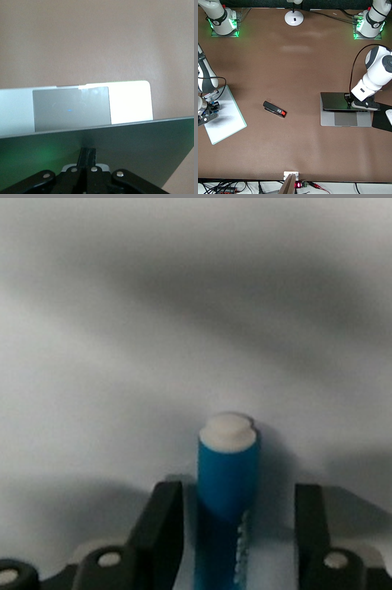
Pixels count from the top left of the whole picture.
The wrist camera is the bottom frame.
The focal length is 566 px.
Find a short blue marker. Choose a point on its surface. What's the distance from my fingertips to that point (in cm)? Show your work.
Where the fingertips would meet: pixel (241, 519), depth ~ 16.4 cm
Short blue marker: pixel (226, 532), depth ~ 14.8 cm
Forward = object depth - fingertip depth = 14.8 - 16.4 = -1.6 cm
Right of the fingertips ~ -0.3 cm
Down from the fingertips ~ -0.2 cm
Distance = sqrt(forward**2 + right**2 + down**2) = sqrt((-1.6)**2 + (-0.3)**2 + (-0.2)**2) = 1.6 cm
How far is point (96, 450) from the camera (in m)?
0.162
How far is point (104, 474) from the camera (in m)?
0.163
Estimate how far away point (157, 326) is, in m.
0.154
